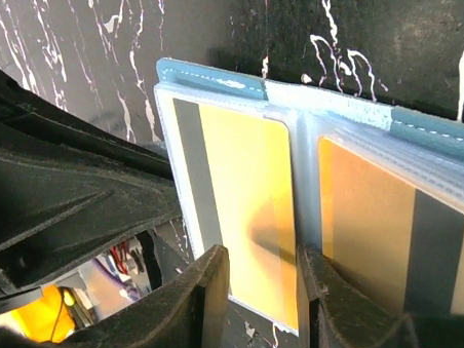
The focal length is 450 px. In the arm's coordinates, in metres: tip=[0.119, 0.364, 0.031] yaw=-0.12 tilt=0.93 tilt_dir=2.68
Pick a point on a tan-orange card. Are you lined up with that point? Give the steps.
Tan-orange card: pixel (247, 166)
Where the gripper would land if lowered straight down: (284, 241)
Gap right in the picture ≈ -0.014 m
Gap up in the picture ≈ 0.024 m
Picture right, in the arm's axes = (cos(yaw), sin(yaw)) = (cos(-0.12), sin(-0.12)) = (0.993, -0.120)
Picture up, in the arm's axes = (-sin(yaw), cos(yaw)) = (0.120, 0.993)
Move = gap right * picture right + gap up * picture up = -0.014 * (0.993, -0.120) + 0.024 * (0.120, 0.993) = (-0.011, 0.026) m
Target = tip + move = (0.119, 0.364) + (-0.011, 0.026) = (0.108, 0.390) m
Distance to move = sqrt((-0.011)^2 + 0.026^2) = 0.028 m
Lined up (within 0.02 m)? 0.028 >= 0.02, so no
